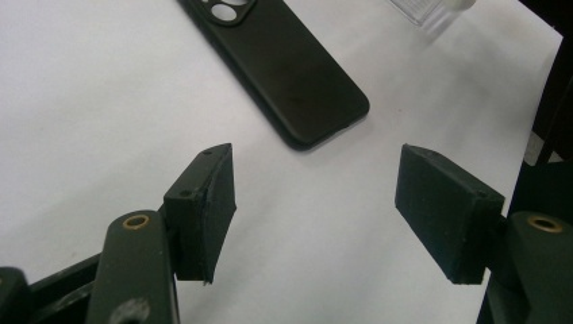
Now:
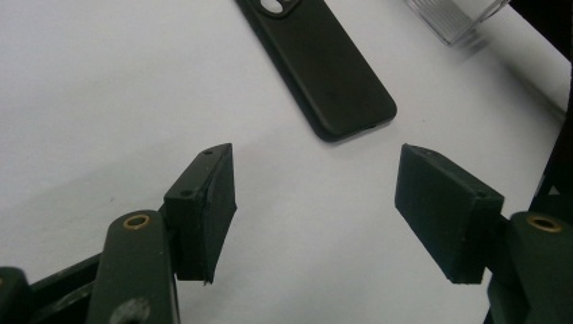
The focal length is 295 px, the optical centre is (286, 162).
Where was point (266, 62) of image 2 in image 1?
[226, 75]
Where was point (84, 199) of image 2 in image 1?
[42, 259]
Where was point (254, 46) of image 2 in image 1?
[211, 59]
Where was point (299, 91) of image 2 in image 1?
[263, 102]
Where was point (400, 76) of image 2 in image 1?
[371, 66]
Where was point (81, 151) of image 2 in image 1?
[33, 208]
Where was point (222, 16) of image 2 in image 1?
[173, 32]
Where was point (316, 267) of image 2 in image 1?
[301, 288]
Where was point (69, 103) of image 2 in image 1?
[13, 156]
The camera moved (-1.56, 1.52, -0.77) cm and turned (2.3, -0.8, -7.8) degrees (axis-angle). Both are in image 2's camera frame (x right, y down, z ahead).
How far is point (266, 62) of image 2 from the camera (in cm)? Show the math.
Same point in image 1: (226, 75)
Lens distortion: small
Corrected for the turn = (226, 75) rotated by (-2.3, 0.8, 7.8) degrees = (242, 81)
Shift in x = 242 - 266 = -24 px
Pixels from centre = 242 - 286 = -44 px
Depth = (focal length * move right - pixels from centre * move ahead) / shift = (295 * (-1.56) - (-44) * (-0.77)) / (-24) = (-460.2 - 33.88) / (-24) = -494.08 / (-24) = 20.6 cm
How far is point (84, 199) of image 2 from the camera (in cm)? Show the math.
Same point in image 1: (42, 259)
Lens distortion: small
Corrected for the turn = (42, 259) rotated by (-2.3, 0.8, 7.8) degrees = (34, 237)
Shift in x = 34 - 84 = -50 px
Pixels from centre = 34 - 286 = -252 px
Depth = (focal length * move right - pixels from centre * move ahead) / shift = (295 * (-1.56) - (-252) * (-0.77)) / (-50) = (-460.2 - 194.04) / (-50) = -654.24 / (-50) = 13.1 cm
